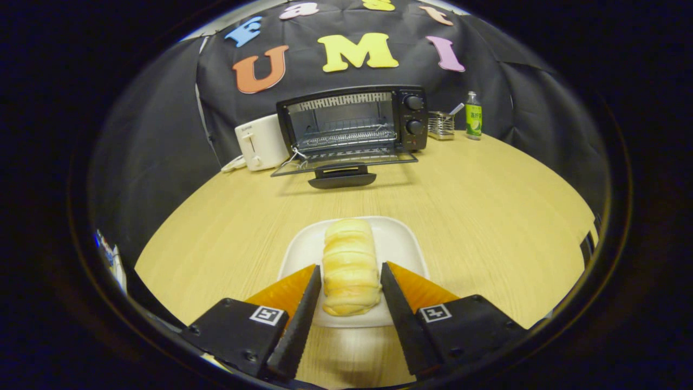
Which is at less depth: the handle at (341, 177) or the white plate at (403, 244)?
white plate
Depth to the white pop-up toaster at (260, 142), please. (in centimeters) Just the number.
38.5
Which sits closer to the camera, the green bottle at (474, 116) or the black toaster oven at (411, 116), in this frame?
black toaster oven
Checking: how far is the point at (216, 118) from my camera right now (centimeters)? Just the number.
63.4
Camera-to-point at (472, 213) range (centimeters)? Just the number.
19.4
